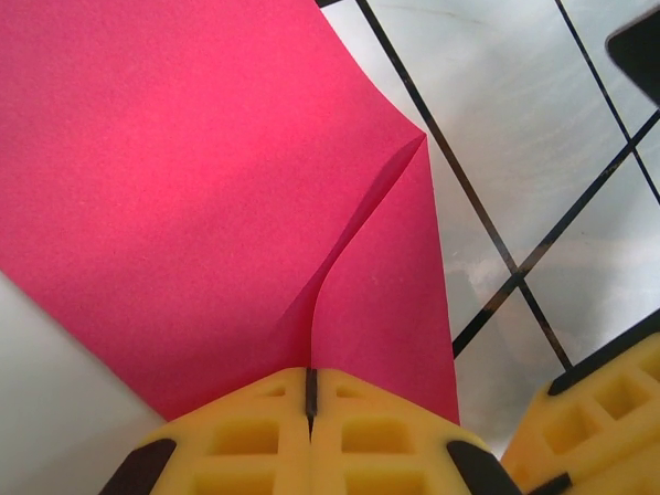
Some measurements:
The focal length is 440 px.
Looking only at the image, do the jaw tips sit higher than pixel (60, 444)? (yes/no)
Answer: Yes.
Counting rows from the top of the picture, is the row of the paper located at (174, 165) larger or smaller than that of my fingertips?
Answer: The row number is smaller for the paper located at (174, 165).
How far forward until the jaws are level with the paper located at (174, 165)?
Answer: Around 0.02 meters forward.
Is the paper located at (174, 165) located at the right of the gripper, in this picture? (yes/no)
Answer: No.
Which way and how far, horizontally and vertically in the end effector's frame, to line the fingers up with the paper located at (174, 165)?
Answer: Shift 0.03 meters left and 0.04 meters up.
